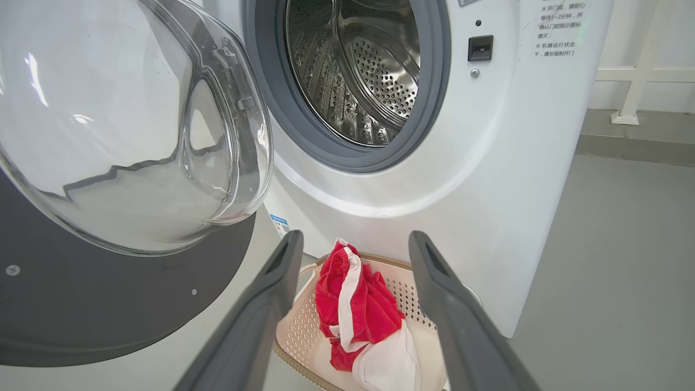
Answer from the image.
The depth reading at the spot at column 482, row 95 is 27 cm.
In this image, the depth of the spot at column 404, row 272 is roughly 46 cm.
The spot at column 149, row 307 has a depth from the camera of 26 cm.
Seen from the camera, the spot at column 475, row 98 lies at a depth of 28 cm.
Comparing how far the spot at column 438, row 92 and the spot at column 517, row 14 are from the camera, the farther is the spot at column 438, row 92.
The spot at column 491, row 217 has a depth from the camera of 32 cm.
